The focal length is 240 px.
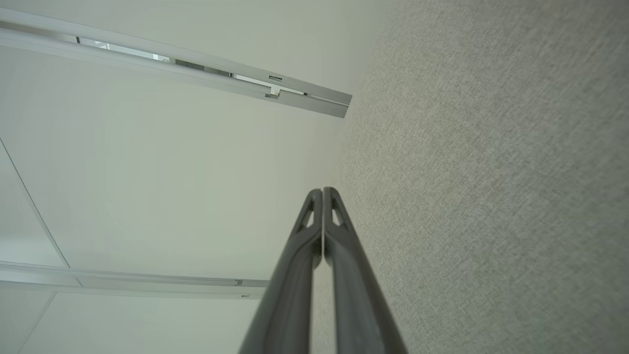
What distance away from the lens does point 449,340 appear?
0.510 ft

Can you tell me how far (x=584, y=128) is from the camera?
0.105 metres

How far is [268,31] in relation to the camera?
0.603 meters

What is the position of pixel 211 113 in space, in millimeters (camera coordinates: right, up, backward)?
(-301, 183, -718)

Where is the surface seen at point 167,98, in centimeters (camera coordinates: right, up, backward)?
(-41.1, 21.7, -68.0)

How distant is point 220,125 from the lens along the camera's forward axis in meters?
0.744

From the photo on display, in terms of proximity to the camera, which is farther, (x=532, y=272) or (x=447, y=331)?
(x=447, y=331)

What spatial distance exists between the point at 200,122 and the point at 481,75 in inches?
28.94

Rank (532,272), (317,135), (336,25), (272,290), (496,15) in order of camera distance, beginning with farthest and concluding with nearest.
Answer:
(317,135)
(336,25)
(496,15)
(532,272)
(272,290)

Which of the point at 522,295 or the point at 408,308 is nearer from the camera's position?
the point at 522,295

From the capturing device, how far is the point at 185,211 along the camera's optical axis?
94.4 centimetres

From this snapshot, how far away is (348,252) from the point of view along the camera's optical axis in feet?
0.231

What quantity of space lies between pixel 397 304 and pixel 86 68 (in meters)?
0.869

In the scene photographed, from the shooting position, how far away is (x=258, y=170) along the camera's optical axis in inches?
33.70

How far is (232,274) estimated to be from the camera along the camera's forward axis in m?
1.233

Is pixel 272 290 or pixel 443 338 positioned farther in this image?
pixel 443 338

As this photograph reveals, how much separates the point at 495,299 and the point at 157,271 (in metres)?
1.394

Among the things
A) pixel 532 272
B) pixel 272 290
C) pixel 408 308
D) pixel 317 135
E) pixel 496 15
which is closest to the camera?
pixel 272 290

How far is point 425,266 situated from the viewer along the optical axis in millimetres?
181

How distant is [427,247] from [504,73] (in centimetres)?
12.6

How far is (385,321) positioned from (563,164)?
125mm

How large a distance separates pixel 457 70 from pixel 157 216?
1.079m

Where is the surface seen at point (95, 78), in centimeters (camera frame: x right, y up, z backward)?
(-58.3, 25.9, -62.7)
